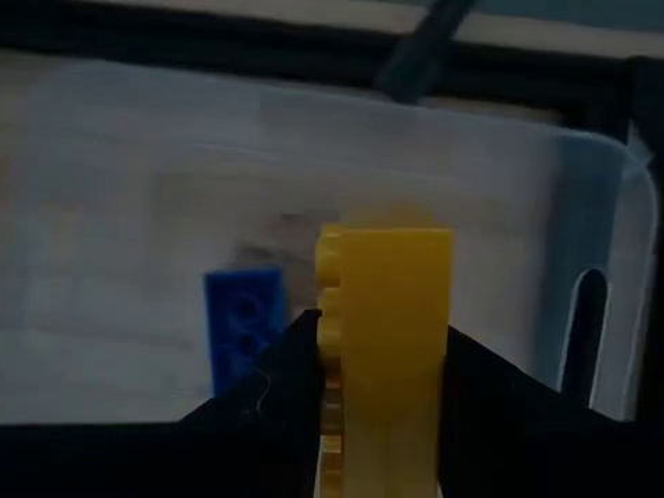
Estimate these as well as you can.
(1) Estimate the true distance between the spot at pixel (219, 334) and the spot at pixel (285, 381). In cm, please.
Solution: About 13.1 centimetres.
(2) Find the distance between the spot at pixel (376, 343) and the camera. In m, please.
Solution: Approximately 0.080 metres.
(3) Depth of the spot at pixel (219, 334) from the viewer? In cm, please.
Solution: I'd say 19.2 centimetres.
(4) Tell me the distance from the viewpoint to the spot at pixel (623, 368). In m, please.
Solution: Maybe 0.214 metres.
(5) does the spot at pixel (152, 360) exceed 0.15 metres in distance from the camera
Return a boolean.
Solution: True
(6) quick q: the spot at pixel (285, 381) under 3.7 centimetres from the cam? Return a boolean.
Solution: False
